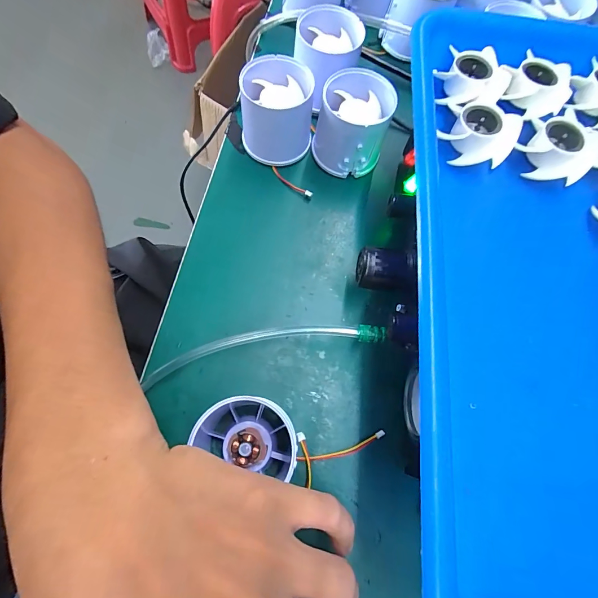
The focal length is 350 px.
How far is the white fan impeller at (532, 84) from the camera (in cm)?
21.8
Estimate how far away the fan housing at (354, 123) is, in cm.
26.4
